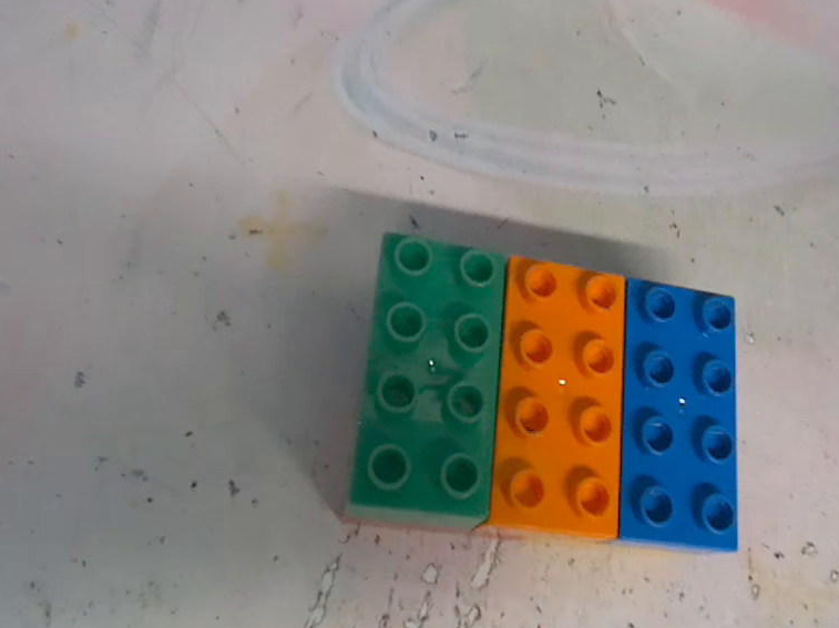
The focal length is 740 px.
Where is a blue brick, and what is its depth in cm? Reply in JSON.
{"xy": [679, 322], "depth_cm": 20.0}
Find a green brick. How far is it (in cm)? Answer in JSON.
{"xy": [428, 411], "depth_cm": 17.7}
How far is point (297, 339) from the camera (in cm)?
21.3
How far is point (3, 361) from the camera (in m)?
0.19
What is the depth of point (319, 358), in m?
0.21
